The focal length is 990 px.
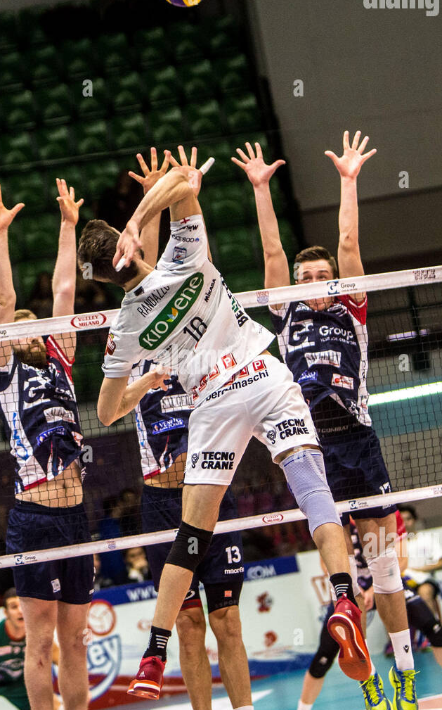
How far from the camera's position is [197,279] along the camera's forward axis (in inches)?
205

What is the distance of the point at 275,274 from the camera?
6665mm

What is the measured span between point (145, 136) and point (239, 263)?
9.77 feet

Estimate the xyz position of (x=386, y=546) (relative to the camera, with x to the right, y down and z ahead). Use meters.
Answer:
(1.09, 1.25, 6.49)

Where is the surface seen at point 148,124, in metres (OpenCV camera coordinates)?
(-1.18, -3.75, 16.28)

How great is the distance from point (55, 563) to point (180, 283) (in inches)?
90.3

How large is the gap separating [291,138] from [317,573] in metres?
7.04

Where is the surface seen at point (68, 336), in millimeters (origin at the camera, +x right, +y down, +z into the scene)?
(-1035, -129, 6708)

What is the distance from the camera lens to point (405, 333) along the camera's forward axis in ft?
24.9

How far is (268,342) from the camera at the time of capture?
5.35m

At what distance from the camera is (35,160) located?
53.2ft

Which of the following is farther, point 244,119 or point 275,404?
point 244,119

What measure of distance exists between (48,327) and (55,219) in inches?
358

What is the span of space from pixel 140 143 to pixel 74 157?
1.43m

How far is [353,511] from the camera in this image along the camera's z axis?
6571 millimetres

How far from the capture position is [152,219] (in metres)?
5.51

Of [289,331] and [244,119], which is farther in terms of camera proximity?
[244,119]

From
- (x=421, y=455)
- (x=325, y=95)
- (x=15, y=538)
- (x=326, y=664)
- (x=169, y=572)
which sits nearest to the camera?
(x=169, y=572)

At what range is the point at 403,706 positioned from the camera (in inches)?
242

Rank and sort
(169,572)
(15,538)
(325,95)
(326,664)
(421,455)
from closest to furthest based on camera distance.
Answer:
(169,572), (15,538), (326,664), (421,455), (325,95)

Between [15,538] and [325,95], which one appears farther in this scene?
[325,95]

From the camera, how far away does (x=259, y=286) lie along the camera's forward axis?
14442mm

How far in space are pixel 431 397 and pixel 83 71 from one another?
8765 millimetres
